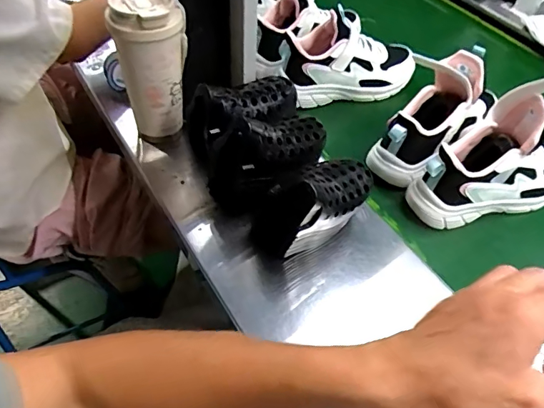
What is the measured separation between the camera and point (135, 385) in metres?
0.280

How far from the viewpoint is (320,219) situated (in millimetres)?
459

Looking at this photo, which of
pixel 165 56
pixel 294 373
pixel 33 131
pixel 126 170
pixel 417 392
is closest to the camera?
pixel 417 392

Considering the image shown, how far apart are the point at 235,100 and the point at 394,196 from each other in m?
0.264

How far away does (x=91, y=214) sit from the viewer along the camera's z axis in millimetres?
756

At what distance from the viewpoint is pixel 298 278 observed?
1.806ft

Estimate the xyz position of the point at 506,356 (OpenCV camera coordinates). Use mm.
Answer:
(125, 82, 233)

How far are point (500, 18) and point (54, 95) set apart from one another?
0.954m

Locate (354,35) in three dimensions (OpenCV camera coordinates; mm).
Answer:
(128, -261, 712)

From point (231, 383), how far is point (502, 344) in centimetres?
15.8

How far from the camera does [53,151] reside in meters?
0.765

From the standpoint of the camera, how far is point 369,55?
0.736m

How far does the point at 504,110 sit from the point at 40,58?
62.9 cm

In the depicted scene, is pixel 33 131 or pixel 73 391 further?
pixel 33 131

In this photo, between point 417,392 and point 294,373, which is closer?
point 417,392

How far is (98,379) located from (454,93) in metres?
0.573

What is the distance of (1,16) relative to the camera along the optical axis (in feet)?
1.922

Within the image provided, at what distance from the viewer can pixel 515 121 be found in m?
0.570

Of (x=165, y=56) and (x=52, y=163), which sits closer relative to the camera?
(x=165, y=56)

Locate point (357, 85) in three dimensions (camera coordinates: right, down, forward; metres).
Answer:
(0.141, -0.194, 0.747)

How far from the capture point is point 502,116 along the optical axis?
1.872 ft

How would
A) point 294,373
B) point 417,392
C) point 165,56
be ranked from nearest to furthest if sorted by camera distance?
point 417,392 → point 294,373 → point 165,56
